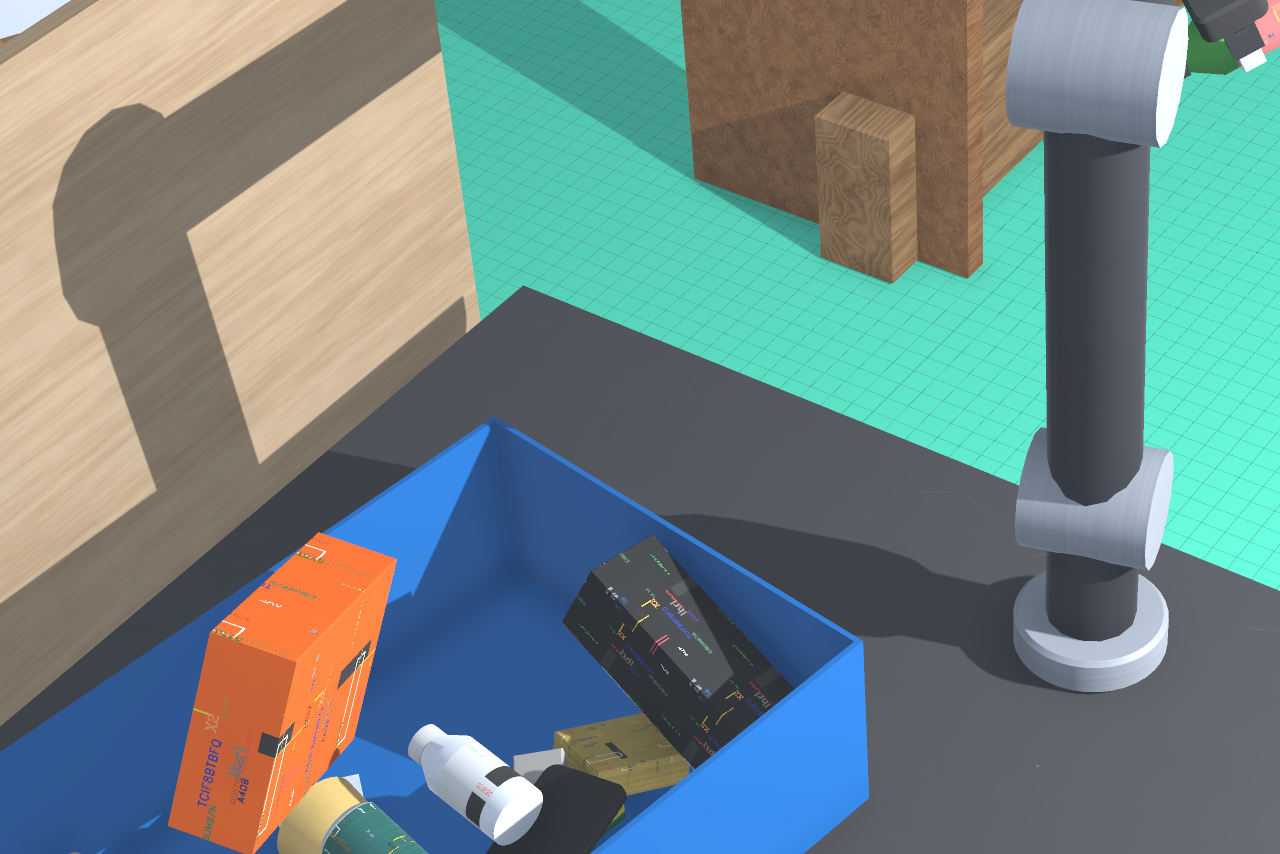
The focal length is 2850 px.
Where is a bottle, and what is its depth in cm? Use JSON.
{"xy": [476, 783], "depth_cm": 206.5}
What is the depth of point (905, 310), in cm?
367.0
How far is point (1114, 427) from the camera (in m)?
2.11
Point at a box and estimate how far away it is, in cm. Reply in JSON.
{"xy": [280, 692], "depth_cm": 196.1}
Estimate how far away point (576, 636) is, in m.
2.20
